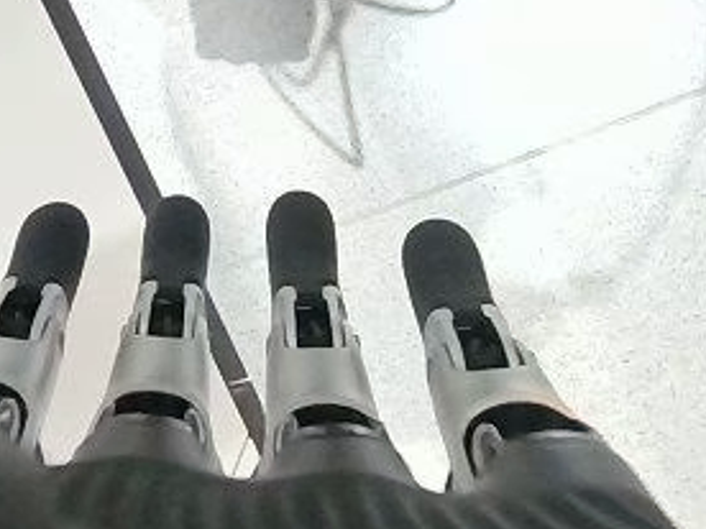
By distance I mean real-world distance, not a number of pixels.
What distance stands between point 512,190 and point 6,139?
35.1 cm

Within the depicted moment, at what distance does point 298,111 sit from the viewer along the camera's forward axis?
56.6 cm

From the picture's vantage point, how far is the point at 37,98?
1.381 ft

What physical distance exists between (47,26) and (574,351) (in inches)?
17.14

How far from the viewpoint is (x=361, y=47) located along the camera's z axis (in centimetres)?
55.2

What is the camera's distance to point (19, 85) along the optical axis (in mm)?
405

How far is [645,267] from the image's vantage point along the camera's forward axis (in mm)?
586

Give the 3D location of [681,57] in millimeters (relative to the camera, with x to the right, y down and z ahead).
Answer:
(203, -133, 544)

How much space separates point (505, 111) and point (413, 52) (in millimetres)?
74

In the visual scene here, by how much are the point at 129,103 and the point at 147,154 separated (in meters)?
0.042

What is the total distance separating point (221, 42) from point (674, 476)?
18.01 inches

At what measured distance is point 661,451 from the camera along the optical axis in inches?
24.61

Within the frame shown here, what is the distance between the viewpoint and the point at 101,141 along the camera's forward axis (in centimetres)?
48.1

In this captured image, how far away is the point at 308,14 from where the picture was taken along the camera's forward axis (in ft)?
1.792

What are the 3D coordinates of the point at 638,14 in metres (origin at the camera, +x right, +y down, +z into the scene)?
(0.176, -0.161, 0.537)

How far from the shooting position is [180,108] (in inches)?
22.34

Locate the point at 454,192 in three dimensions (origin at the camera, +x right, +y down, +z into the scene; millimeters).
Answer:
(69, -52, 578)
